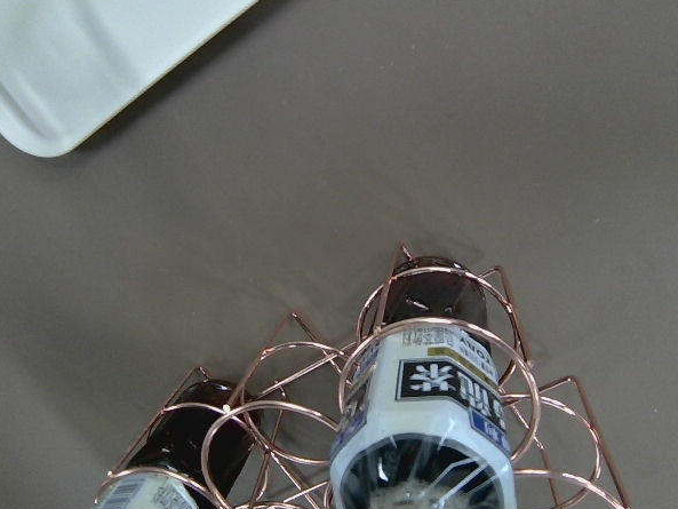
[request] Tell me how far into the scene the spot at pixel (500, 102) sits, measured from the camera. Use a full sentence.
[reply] The z-distance from the camera to the spot at pixel (500, 102) is 0.30 meters.
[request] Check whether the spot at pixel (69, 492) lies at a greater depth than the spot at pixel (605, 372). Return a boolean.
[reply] true
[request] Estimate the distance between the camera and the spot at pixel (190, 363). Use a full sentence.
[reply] From the viewpoint of this photo, the spot at pixel (190, 363) is 0.39 meters away.
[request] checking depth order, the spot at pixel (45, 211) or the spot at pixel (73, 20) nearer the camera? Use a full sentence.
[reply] Between the spot at pixel (45, 211) and the spot at pixel (73, 20), the one that comes first in depth is the spot at pixel (73, 20).
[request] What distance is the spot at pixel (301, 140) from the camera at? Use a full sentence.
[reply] The spot at pixel (301, 140) sits 0.32 meters from the camera.
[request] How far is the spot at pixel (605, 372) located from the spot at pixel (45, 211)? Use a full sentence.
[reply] A string stretched from the spot at pixel (605, 372) to the spot at pixel (45, 211) would measure 0.39 meters.
